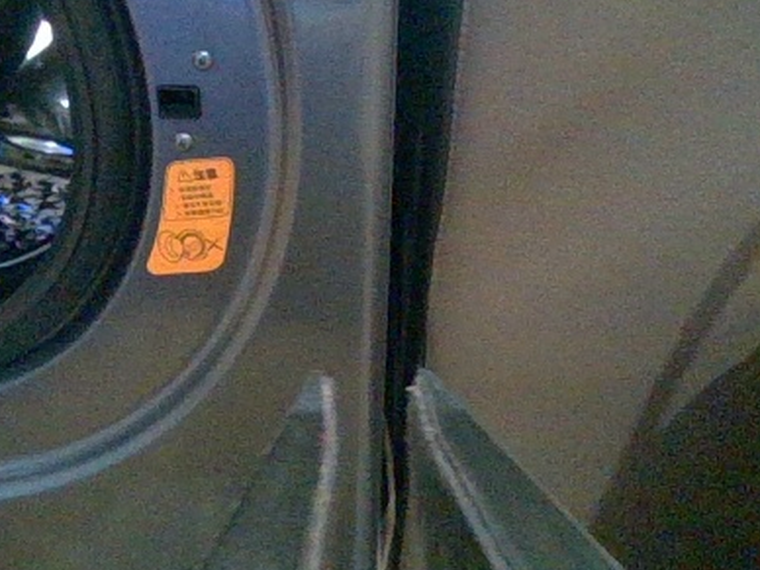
Question: How far should the jaws open to grab the yellow sticker at (190, 220), in millimetres? Roughly is fine. Number only.
Answer: 33

Question: How far is the plain beige panel at (639, 128) away from the yellow sticker at (190, 220), in millimetres? Roughly is fine. Number only.
Answer: 198

Question: From the camera, how far is the plain beige panel at (639, 128), in millimetres? Roughly is fine. Number only.
Answer: 329

